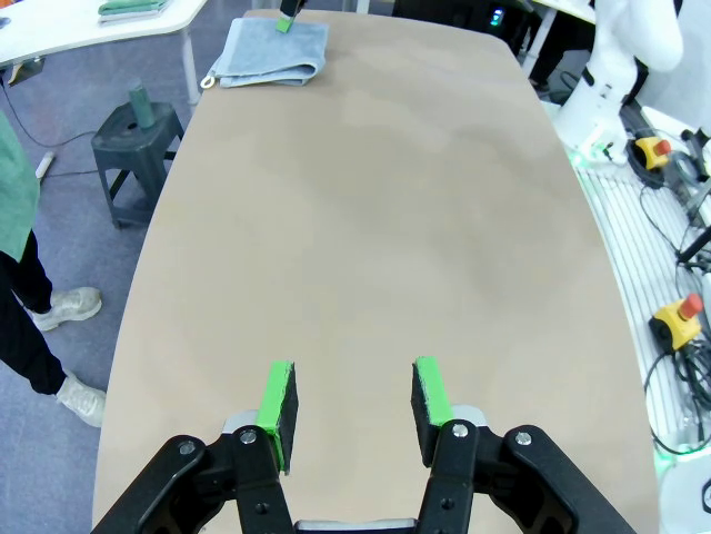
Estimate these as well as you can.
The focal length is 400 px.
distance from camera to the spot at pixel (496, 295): 43.5 cm
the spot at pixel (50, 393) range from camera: 95.5 cm
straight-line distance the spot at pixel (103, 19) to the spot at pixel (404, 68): 73.7 cm
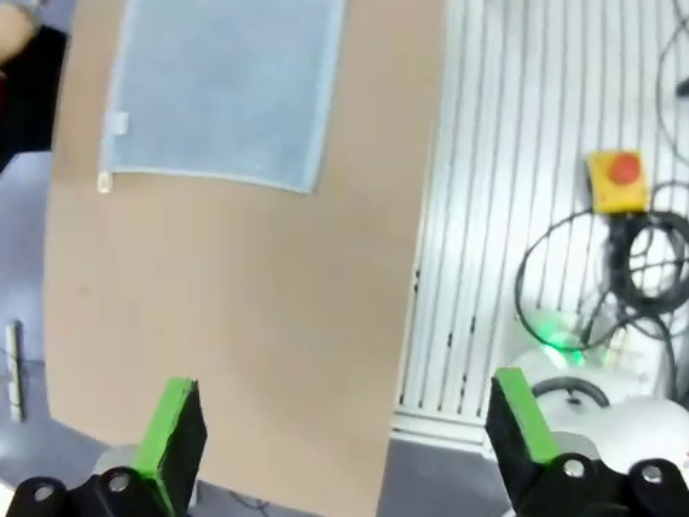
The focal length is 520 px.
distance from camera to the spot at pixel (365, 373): 63.7 cm
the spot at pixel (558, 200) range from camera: 68.5 cm
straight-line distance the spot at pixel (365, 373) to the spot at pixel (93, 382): 45.7 cm
